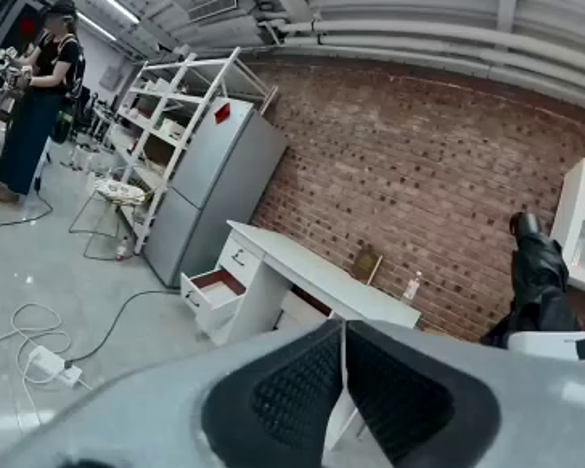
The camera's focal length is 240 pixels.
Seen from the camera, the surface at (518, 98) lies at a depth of 1.08 metres.
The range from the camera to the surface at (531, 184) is 1.03 metres.
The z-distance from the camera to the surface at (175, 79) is 2.31 metres.
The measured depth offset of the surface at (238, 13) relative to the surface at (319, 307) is 0.44 metres.
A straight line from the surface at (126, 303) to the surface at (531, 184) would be 2.66 metres long.
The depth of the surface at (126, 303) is 1.43 metres.
